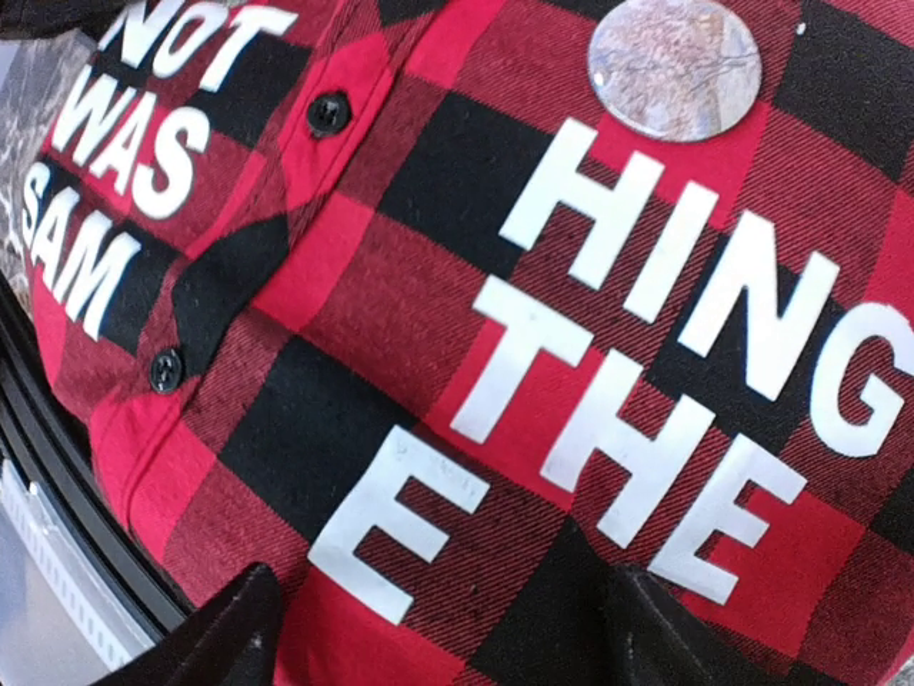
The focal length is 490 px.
To center on the pale grey disc located at (674, 63), the arm must translate right.
Relative to the gripper's fingertips, the small dark button located at (329, 113) is positioned 1.2 in to the left, 3.6 in up and 2.8 in forward.
Measured at the fingertips, my distance to the plaid garment located at (316, 277) is 3.1 in.
In end-effector coordinates, the vertical delta from the gripper's pointing axis to the pale grey disc located at (674, 63) is 4.2 in up.
The approach-axis offset between the TCP and the pale grey disc located at (674, 63) is 2.2 in.
